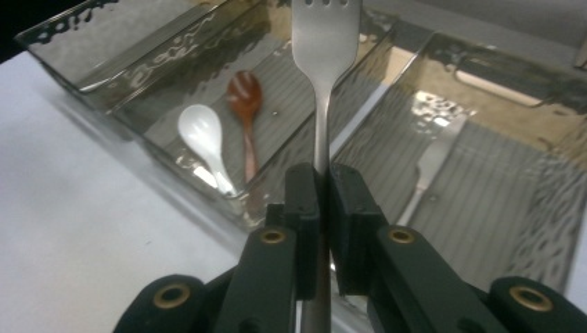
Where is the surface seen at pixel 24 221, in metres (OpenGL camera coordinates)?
(-0.267, -0.054, -0.297)

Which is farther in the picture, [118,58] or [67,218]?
[118,58]

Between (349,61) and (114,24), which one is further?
(114,24)

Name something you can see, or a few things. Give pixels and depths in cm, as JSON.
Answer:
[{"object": "white spoon", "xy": [201, 142], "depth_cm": 31.3}, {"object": "brown spoon", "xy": [244, 97], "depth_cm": 34.1}, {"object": "metal fork", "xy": [323, 42], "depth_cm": 9.0}]

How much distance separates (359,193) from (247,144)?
0.25 meters

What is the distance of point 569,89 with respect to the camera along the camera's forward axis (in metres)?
0.26

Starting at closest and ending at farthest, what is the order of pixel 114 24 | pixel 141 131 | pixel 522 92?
pixel 522 92
pixel 141 131
pixel 114 24

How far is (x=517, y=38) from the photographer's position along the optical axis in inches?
15.92

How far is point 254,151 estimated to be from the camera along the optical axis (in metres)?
0.32

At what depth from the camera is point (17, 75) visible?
41.8cm

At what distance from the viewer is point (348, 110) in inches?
12.35

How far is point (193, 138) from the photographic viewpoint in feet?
1.03

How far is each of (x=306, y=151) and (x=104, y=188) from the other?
215 mm

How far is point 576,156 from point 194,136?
13.47 inches

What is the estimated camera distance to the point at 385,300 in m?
0.06

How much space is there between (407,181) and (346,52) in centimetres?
23.1

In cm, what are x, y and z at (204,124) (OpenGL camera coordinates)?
(-9.5, 4.5, -32.3)

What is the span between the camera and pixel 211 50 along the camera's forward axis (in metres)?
0.36
